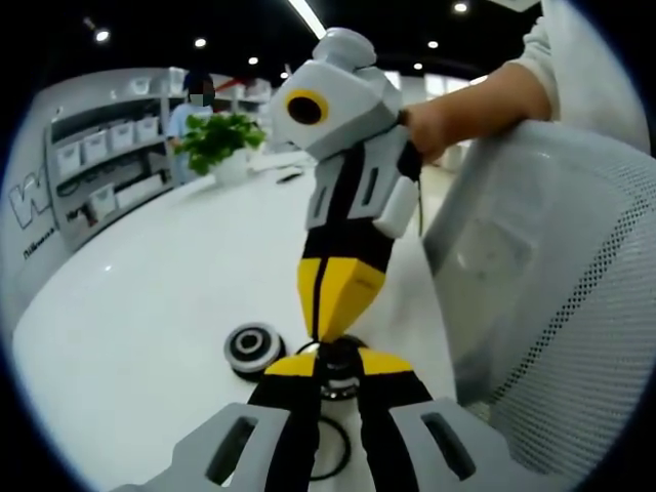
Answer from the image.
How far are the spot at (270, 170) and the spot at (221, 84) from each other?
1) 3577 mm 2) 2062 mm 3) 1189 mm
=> 1
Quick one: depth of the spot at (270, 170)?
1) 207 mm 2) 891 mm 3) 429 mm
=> 2
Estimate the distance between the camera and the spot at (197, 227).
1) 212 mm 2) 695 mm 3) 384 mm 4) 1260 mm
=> 3
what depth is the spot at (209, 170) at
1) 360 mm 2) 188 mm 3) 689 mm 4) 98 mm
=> 3
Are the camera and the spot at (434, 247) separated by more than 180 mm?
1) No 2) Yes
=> 2
